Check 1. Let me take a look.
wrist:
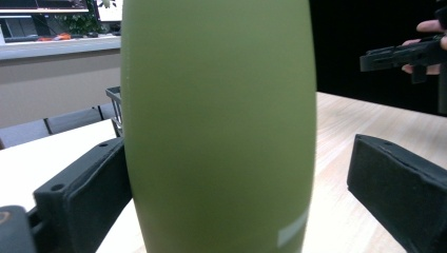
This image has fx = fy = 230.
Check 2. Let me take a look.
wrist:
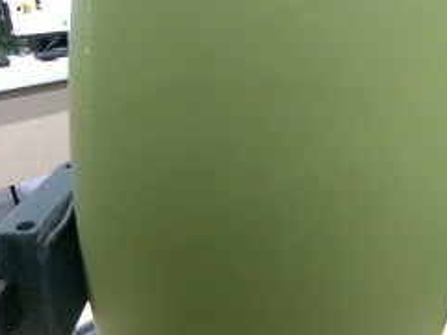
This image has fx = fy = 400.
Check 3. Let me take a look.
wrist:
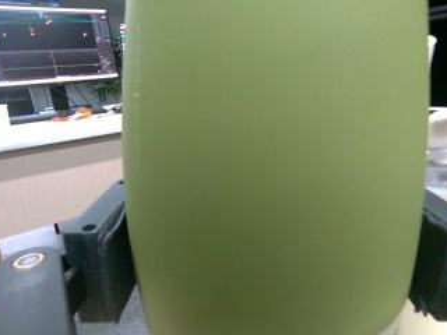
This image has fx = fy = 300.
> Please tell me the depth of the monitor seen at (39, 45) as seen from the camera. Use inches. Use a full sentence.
The distance between the lens and the monitor seen at (39, 45) is 57.5 in.
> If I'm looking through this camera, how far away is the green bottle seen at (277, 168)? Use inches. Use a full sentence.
The range from the camera to the green bottle seen at (277, 168) is 2.0 in.
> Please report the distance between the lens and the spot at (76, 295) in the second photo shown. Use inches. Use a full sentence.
Measured from the camera, the spot at (76, 295) in the second photo shown is 3.1 in away.
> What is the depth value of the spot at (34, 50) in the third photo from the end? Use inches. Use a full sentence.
The spot at (34, 50) in the third photo from the end is at a depth of 47.1 in.
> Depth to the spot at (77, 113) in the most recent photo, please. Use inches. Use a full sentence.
Measured from the camera, the spot at (77, 113) in the most recent photo is 56.2 in away.
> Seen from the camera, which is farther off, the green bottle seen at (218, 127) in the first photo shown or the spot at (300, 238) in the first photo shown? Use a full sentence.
Comparing the green bottle seen at (218, 127) in the first photo shown with the spot at (300, 238) in the first photo shown, the object at greater depth is the spot at (300, 238) in the first photo shown.
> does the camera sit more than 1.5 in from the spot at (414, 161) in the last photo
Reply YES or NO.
YES.
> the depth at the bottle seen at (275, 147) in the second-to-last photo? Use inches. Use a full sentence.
Looking through the camera, the bottle seen at (275, 147) in the second-to-last photo is about 2.0 in away.
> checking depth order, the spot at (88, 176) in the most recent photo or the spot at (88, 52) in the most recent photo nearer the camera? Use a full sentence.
Of the spot at (88, 176) in the most recent photo and the spot at (88, 52) in the most recent photo, the one in front from the camera's view is the spot at (88, 176) in the most recent photo.
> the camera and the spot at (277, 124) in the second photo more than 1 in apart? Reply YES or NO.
YES.
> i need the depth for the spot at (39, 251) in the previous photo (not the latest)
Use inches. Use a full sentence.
Relative to the camera, the spot at (39, 251) in the previous photo (not the latest) sits at a depth of 2.7 in.
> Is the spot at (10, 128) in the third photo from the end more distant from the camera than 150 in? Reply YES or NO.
NO.
